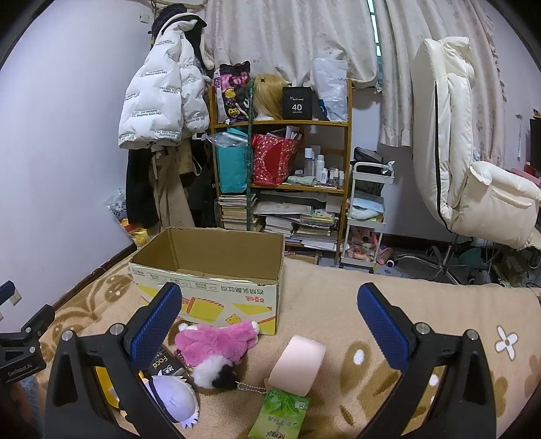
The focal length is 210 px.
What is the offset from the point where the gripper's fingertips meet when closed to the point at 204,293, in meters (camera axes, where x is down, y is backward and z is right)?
(0.063, -0.147, -0.095)

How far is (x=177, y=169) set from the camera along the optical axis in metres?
1.038

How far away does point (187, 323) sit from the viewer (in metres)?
0.317

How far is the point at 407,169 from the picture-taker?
1034 mm

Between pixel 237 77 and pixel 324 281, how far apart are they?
978mm

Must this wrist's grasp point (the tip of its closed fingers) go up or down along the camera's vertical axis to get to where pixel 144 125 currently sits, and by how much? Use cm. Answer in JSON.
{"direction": "up", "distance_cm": 43.7}

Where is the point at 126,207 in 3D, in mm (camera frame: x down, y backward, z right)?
(-91, -965, -800)

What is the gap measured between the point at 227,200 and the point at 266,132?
0.412 metres

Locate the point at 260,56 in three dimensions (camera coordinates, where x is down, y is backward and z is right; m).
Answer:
(-0.964, -0.915, -0.055)

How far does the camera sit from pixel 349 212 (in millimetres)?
965

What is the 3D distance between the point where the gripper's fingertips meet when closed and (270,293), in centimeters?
14.1

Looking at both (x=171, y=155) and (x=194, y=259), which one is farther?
(x=171, y=155)

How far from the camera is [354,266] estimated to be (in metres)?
1.087

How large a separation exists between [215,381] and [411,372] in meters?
0.248

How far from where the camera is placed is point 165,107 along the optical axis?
27.53 inches

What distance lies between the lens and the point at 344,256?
1.087 meters

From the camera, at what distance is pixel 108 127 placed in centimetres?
86.4

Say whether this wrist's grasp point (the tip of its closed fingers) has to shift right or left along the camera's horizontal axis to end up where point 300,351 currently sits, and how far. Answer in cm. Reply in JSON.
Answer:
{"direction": "right", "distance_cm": 3.8}

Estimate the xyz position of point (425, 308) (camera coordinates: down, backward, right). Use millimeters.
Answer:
(174, -316, 321)

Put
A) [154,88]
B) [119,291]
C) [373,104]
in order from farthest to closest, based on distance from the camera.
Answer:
[373,104] → [154,88] → [119,291]

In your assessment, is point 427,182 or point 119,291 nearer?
point 119,291

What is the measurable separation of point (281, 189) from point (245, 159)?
245 mm

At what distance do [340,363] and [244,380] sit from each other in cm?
14.3

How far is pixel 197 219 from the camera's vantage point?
125.7 centimetres

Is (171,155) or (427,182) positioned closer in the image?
(427,182)

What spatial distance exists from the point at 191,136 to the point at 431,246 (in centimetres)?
156.9

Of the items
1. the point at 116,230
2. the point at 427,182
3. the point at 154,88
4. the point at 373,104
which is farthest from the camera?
the point at 116,230
